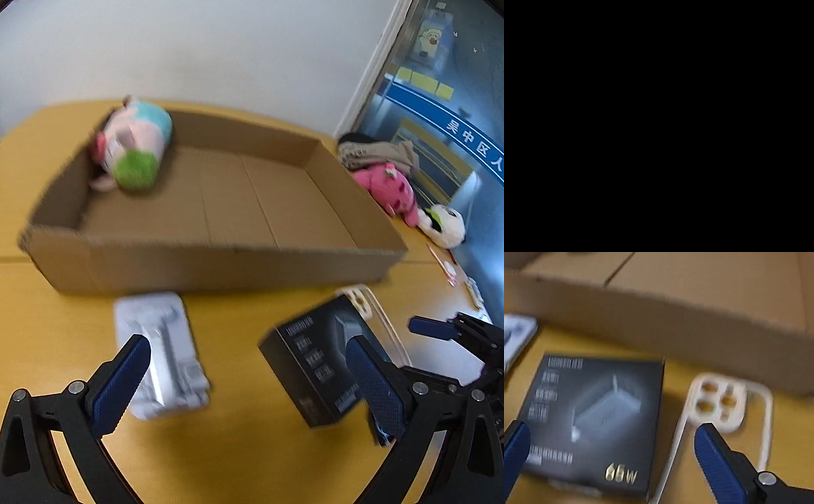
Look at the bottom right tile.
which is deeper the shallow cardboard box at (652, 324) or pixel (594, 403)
The shallow cardboard box at (652, 324) is further.
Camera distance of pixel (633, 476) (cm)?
Approximately 15.4 cm.
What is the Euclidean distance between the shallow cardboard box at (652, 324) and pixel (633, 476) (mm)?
I'd say 123 mm.
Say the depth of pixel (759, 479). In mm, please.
Roughly 86 mm.
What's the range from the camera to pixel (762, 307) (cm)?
29.2 cm.
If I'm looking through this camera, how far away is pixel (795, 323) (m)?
Pixel (795, 323) sits about 0.278 m away.
